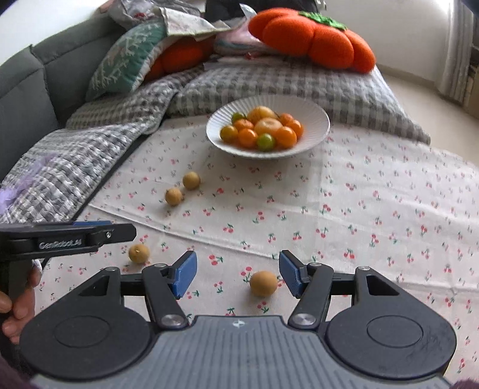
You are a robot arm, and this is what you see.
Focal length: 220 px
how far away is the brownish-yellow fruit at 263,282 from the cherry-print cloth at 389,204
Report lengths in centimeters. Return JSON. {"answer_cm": 21.4}
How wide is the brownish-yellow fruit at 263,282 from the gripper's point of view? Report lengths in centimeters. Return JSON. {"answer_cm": 2.8}
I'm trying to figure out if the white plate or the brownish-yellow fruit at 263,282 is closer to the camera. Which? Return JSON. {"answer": "brownish-yellow fruit"}
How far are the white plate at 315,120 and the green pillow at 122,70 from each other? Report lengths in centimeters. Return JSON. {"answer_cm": 52.5}
